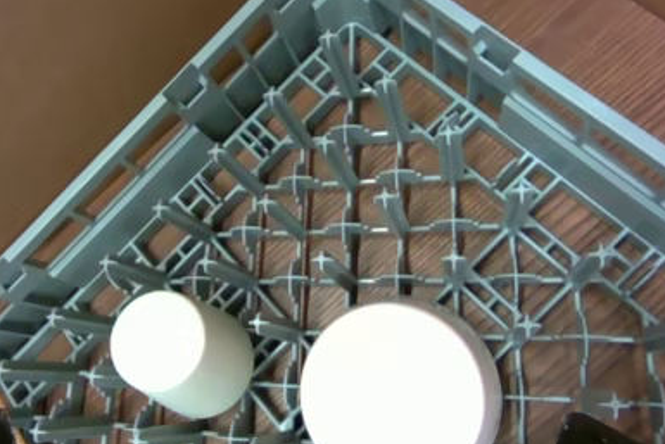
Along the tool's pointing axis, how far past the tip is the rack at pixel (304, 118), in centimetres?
36.2 centimetres.

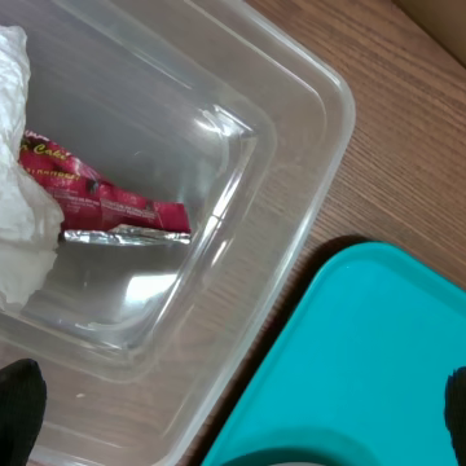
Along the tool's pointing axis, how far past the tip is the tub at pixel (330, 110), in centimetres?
10.7 centimetres.

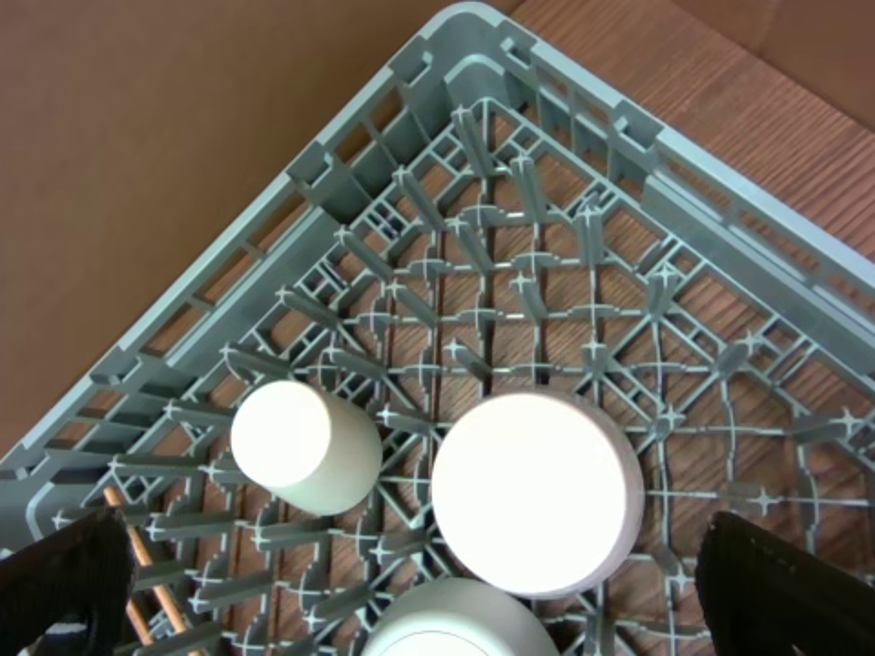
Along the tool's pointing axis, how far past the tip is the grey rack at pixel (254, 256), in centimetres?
32.2 centimetres.

